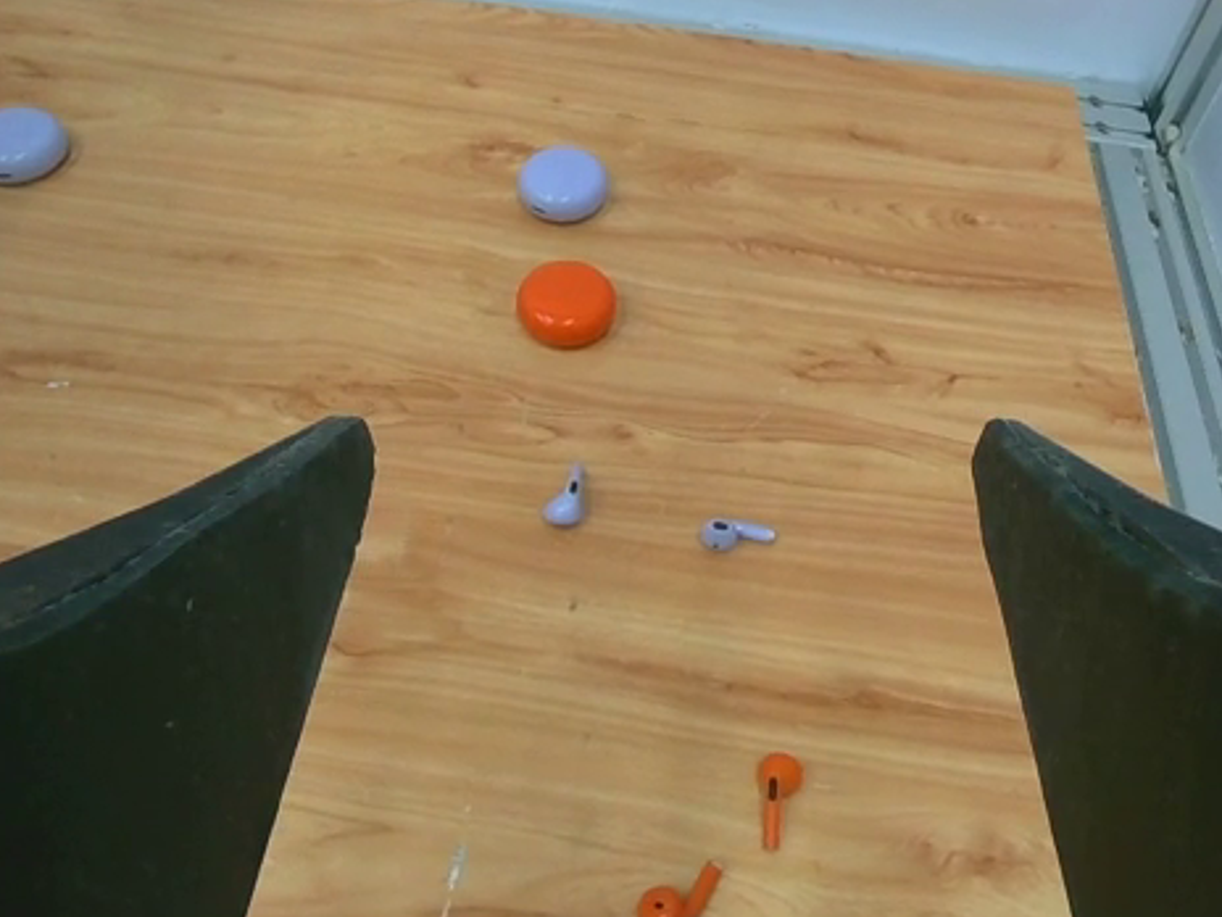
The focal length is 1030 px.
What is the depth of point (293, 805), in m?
0.362
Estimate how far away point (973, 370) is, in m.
0.530
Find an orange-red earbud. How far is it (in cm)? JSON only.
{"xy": [664, 910], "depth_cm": 34.5}
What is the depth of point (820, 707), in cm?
40.5
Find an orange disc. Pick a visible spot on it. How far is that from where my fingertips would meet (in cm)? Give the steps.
Where the fingertips would meet: at (669, 447), depth ≈ 14.9 cm
Orange disc: at (567, 299), depth ≈ 50.7 cm
Ahead = object depth - fingertip depth = 50.7 - 14.9 = 35.8 cm
Right of the fingertips ≈ -6.6 cm
Down from the fingertips ≈ -2.6 cm
Distance = sqrt(ahead^2 + right^2 + down^2) = sqrt(35.8^2 + (-6.6)^2 + (-2.6)^2) = 36.5 cm
